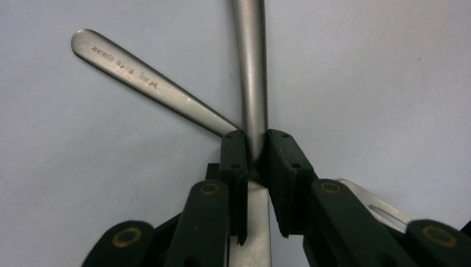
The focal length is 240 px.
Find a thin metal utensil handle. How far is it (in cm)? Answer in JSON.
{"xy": [96, 49], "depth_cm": 10.0}
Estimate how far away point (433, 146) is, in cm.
13.5
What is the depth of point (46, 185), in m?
0.10
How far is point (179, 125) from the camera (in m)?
0.11
